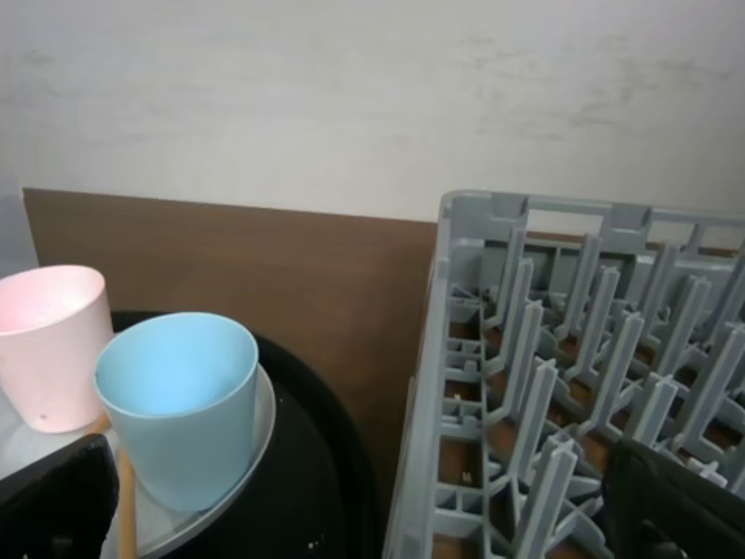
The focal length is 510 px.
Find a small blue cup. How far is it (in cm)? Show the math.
Location: (176, 367)
Opposite edges: (167, 507), (179, 315)
Size in the image = sqrt((179 - 167)^2 + (507 - 315)^2) = 192 px
Physical size ≈ 9.7 cm
Depth = focal length * physical size / size in the image = 510 * 9.7 / 192 = 25.8 cm
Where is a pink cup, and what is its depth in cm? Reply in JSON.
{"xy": [51, 336], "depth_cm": 26.9}
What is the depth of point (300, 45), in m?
0.556
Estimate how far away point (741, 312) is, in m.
0.414
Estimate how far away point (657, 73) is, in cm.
50.6
